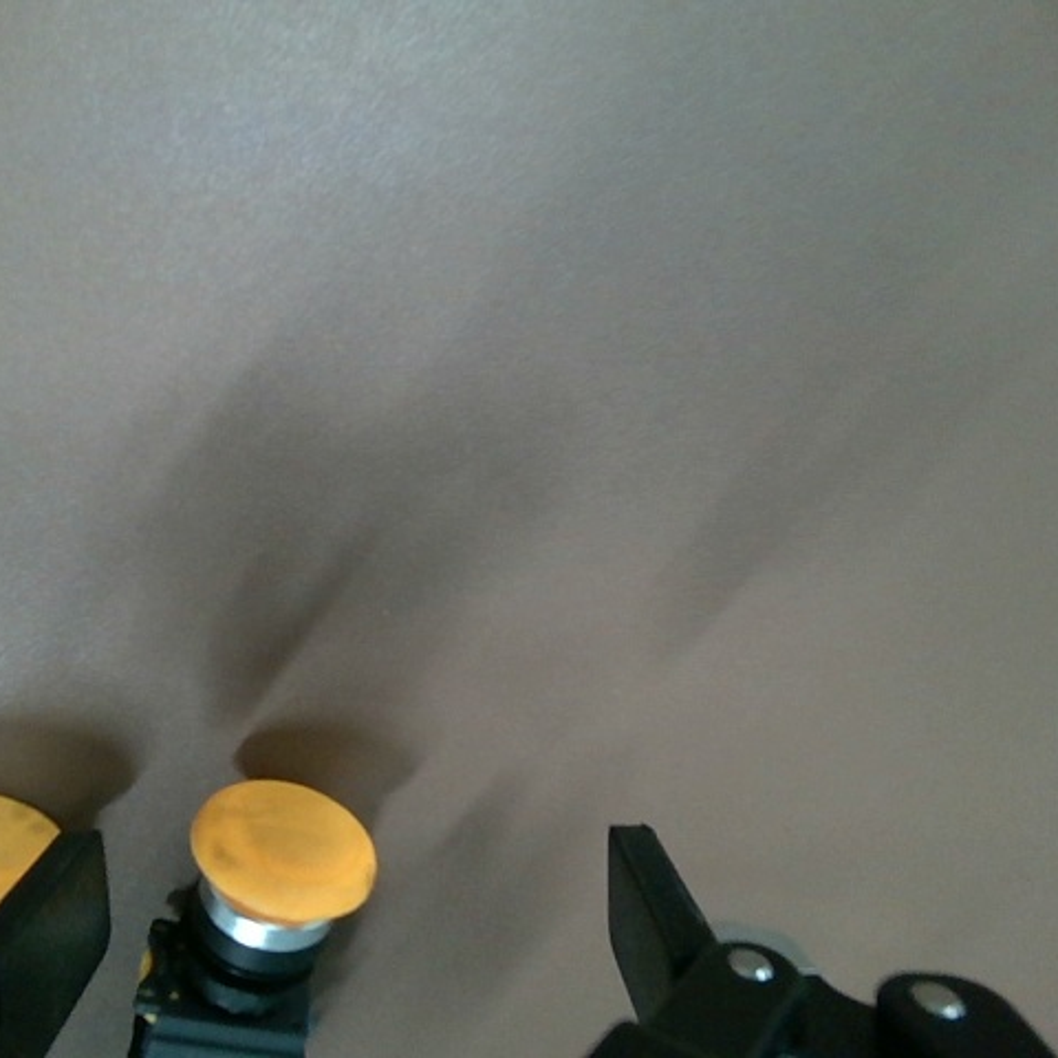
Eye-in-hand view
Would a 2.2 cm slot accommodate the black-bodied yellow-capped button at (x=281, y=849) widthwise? Nope
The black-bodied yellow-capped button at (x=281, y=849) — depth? 165 mm
